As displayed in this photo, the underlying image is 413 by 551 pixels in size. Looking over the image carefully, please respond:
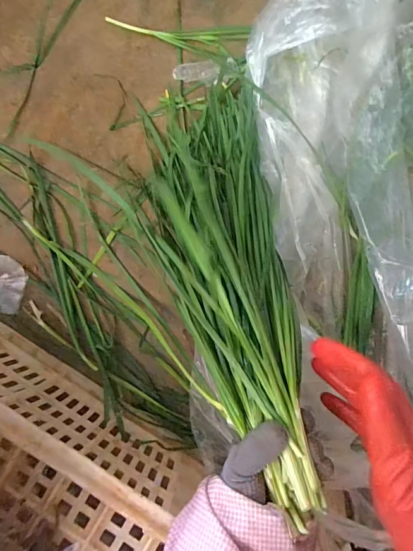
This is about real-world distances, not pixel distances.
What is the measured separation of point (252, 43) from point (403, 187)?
27.3 cm

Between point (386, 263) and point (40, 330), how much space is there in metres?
0.458

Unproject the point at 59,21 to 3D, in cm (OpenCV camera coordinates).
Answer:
(-21.4, -37.1, 54.7)

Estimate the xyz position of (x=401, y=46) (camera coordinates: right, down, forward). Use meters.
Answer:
(0.238, -0.280, 0.458)

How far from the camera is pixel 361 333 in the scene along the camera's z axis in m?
0.490

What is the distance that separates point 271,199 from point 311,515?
332 mm

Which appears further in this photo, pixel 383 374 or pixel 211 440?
pixel 211 440

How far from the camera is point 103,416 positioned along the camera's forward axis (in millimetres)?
462

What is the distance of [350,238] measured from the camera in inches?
19.53

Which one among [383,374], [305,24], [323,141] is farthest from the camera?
[323,141]

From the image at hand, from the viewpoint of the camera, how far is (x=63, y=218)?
1.732 ft

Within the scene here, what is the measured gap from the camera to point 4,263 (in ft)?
1.697

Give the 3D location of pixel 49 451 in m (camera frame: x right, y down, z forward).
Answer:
(-0.137, 0.154, 0.328)

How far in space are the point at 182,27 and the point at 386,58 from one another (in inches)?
11.13

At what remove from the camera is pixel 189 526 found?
30.3cm

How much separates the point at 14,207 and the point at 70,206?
0.079 meters

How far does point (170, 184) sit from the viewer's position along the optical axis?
0.478m

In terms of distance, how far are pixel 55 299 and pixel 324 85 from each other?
468 millimetres

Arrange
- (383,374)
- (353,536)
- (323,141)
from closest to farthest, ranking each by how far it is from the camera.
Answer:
(383,374) → (353,536) → (323,141)

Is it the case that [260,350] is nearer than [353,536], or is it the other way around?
[260,350]

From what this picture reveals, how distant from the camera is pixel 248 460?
0.296 metres

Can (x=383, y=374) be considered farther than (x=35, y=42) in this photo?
No

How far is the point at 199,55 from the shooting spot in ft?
1.765
